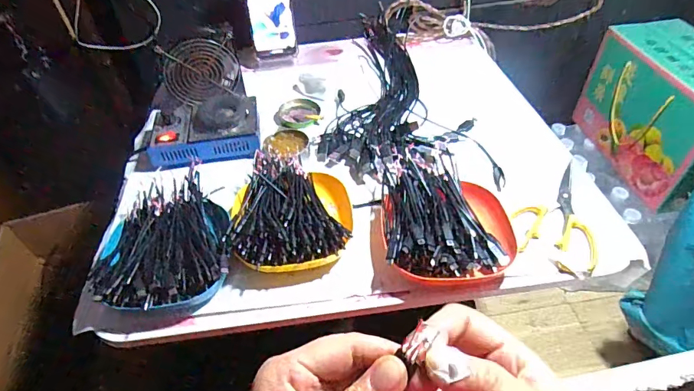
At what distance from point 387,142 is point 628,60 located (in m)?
0.606

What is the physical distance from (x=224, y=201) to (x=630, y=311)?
73.1cm

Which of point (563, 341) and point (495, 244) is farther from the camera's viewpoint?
point (563, 341)

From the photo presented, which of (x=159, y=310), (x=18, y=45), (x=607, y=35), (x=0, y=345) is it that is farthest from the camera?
(x=0, y=345)

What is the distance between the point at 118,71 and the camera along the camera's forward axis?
852mm

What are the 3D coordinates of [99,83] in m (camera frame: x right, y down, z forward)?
(-0.497, -0.226, 0.859)

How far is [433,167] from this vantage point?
51.8cm

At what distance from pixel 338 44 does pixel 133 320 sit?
0.609 m

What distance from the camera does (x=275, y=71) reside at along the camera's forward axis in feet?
2.503

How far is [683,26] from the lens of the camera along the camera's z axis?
34.69 inches

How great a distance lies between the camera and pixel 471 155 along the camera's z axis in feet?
1.927

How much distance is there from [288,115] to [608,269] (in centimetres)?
46.8

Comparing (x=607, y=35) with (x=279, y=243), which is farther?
(x=607, y=35)

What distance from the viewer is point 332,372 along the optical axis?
0.215 m

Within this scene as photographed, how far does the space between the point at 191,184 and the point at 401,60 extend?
1.440 feet

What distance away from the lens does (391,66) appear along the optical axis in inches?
29.89

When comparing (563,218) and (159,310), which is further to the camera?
(563,218)

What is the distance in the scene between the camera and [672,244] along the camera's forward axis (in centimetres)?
71.6

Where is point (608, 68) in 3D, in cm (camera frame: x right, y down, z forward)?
(55.2, -26.8, 93.5)

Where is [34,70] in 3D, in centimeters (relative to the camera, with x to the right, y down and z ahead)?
(-57.9, -23.1, 79.0)

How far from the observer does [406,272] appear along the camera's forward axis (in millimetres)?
437

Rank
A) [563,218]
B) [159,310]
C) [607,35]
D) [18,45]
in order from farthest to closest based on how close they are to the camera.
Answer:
[607,35] → [18,45] → [563,218] → [159,310]

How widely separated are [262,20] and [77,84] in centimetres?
41.6
